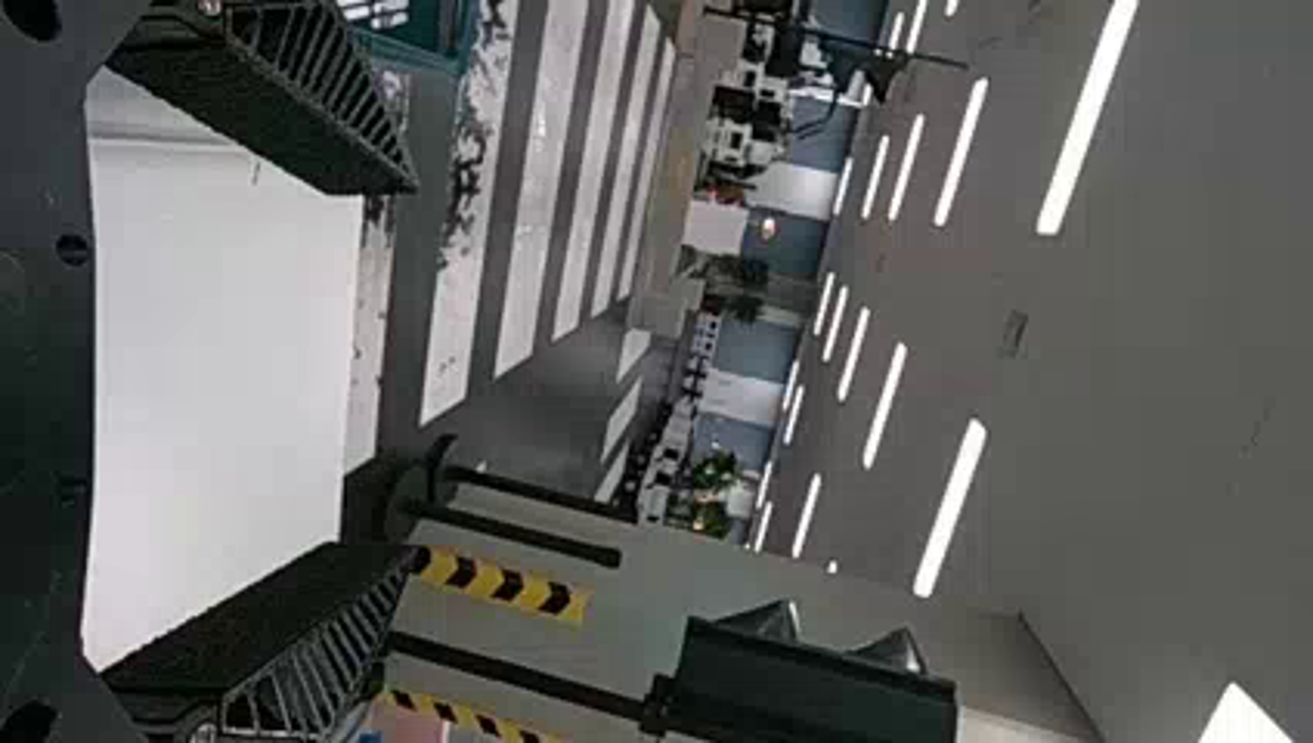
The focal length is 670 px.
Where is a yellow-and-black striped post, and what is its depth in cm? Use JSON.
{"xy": [456, 574], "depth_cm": 256.9}
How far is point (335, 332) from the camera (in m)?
0.635
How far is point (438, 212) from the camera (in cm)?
237.5
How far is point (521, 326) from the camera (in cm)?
357.1
